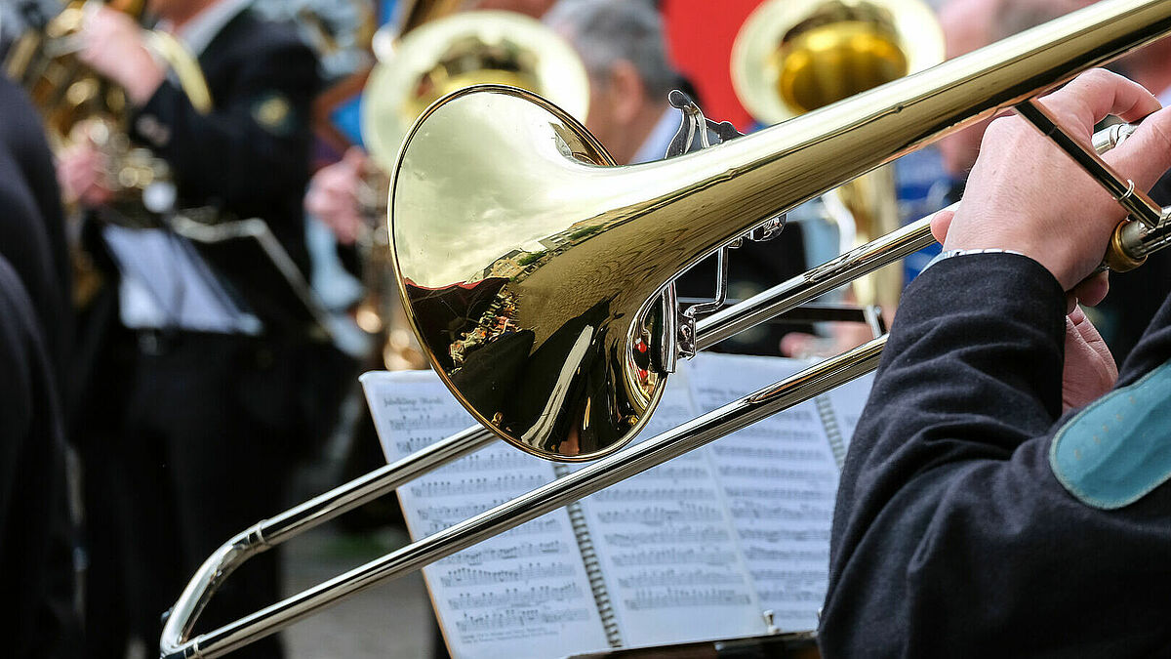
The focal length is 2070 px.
What distance separates the sheet music located at (x=504, y=566) from the camera?
about 132 cm
